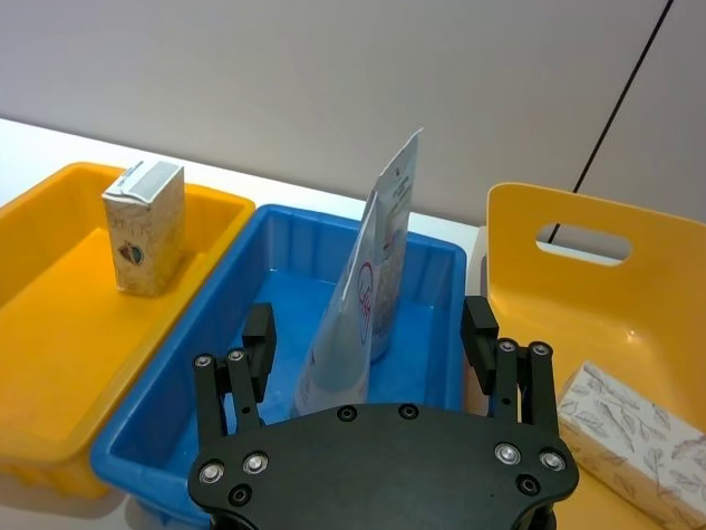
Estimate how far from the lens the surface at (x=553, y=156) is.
~46.8 centimeters

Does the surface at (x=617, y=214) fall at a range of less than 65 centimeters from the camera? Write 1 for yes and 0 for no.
1

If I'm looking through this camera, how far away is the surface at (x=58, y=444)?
~20.1 centimeters

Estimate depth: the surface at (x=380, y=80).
~45.2 centimeters

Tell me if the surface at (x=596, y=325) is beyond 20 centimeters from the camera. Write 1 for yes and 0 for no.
1

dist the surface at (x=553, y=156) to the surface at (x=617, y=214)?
~13.5 centimeters

